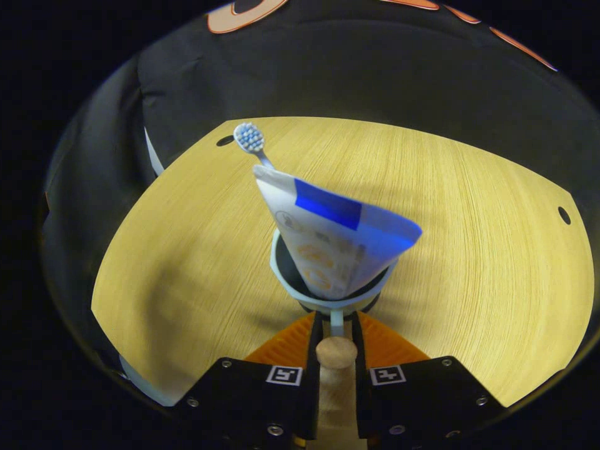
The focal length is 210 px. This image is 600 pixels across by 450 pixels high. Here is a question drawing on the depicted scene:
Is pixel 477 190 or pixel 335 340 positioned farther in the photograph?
pixel 477 190

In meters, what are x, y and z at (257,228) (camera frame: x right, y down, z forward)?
(-0.064, 0.006, 0.298)

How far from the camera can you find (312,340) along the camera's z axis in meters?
0.104

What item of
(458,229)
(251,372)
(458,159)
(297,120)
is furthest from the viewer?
(297,120)

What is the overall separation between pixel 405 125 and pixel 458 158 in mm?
142

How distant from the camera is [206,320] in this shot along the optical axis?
0.736 feet

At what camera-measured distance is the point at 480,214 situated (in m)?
0.229

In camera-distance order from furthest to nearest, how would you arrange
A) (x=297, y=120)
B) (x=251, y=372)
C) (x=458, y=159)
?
(x=297, y=120) → (x=458, y=159) → (x=251, y=372)

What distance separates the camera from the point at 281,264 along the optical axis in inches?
5.66

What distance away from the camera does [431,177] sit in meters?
0.292

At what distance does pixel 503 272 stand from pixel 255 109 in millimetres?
660

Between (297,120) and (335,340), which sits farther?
(297,120)

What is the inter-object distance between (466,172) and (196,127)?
28.96 inches

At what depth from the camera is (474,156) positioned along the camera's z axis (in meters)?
0.305

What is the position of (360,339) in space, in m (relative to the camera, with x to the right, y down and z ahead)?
(0.034, 0.079, 0.100)

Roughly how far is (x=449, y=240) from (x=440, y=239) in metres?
0.014

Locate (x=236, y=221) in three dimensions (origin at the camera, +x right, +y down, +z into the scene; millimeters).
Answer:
(-103, -7, 314)

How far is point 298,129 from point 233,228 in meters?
0.321

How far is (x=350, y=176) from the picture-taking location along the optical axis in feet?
1.061

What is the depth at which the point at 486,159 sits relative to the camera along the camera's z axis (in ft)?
0.963

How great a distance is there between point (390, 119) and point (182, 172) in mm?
523

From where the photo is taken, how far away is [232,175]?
38.7 cm

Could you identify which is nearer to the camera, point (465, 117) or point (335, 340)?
point (335, 340)
